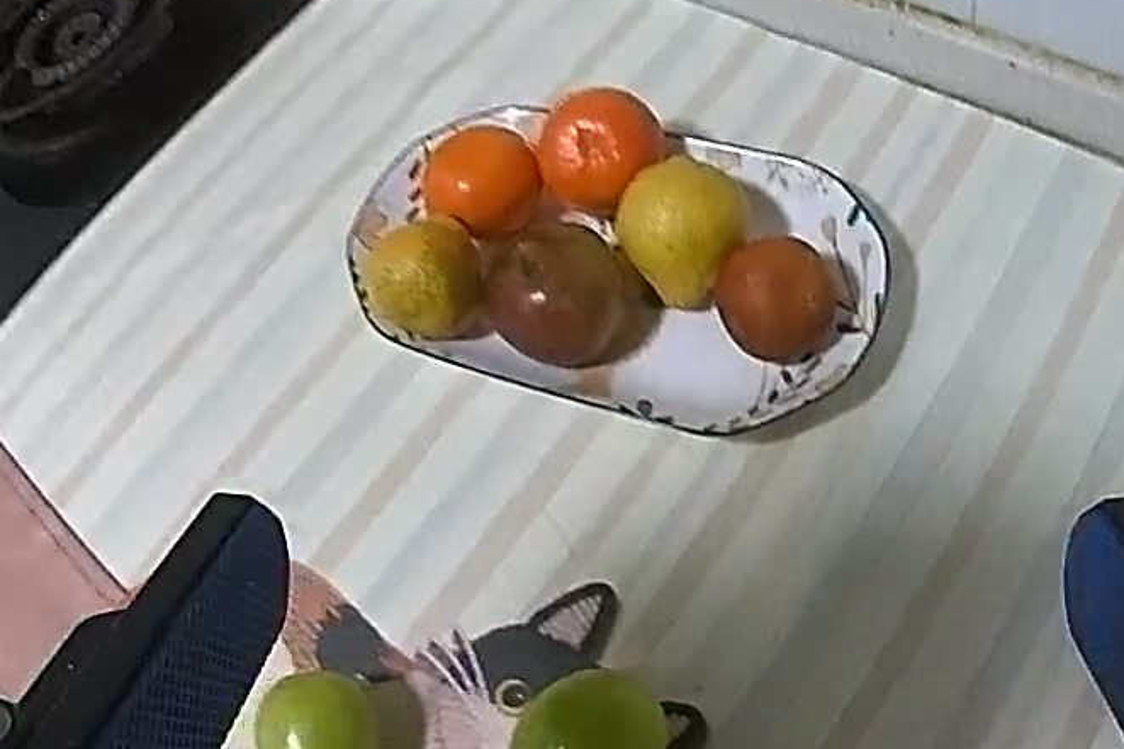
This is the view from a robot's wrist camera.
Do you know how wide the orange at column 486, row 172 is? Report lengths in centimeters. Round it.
About 6 centimeters.

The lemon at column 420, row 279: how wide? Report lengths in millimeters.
Just about 58 millimeters.

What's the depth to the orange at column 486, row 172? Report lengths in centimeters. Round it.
The depth is 51 centimeters.

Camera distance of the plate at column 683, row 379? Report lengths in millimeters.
The depth is 480 millimeters.

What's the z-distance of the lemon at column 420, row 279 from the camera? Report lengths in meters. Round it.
Roughly 0.47 meters from the viewpoint.

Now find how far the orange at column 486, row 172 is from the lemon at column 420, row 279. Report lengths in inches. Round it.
That's roughly 3 inches.

